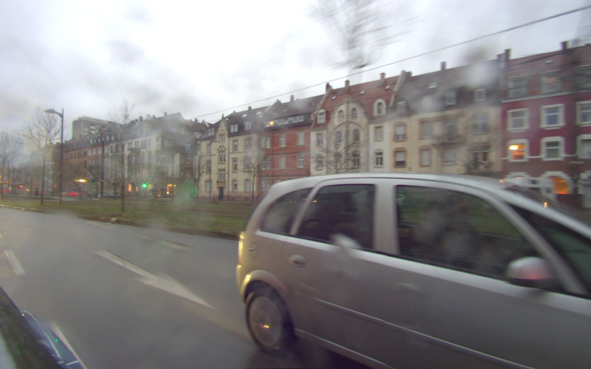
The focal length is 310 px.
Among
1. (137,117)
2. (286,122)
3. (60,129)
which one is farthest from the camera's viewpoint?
(286,122)

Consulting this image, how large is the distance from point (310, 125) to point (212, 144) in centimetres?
2307

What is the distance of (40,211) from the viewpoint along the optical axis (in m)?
18.3

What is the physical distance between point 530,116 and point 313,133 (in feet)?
85.3

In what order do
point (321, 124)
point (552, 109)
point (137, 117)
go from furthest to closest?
point (321, 124) > point (552, 109) > point (137, 117)

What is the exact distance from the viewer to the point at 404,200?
2100 millimetres

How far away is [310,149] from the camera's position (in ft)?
154

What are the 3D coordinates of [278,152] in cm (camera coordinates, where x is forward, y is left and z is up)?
(5083, 215, 502)

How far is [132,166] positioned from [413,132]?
6874 cm

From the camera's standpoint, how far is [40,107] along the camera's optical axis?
2404 centimetres

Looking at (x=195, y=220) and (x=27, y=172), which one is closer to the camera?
(x=195, y=220)

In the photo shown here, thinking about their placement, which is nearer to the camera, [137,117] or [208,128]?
[137,117]

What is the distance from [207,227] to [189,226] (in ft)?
2.96

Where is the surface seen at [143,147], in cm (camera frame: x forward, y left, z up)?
(7657, 3669, 881)

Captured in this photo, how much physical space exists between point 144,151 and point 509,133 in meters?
74.2

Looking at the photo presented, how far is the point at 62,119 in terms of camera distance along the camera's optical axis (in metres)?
24.8

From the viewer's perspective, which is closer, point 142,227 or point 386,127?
point 142,227

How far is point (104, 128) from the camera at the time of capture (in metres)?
15.2

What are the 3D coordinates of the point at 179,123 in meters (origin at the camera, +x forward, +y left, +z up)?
(77.18, 28.04, 14.63)

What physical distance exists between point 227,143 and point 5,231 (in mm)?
48438

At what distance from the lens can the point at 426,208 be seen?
6.47 ft

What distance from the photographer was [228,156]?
57754mm

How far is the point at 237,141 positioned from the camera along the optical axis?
5710 centimetres
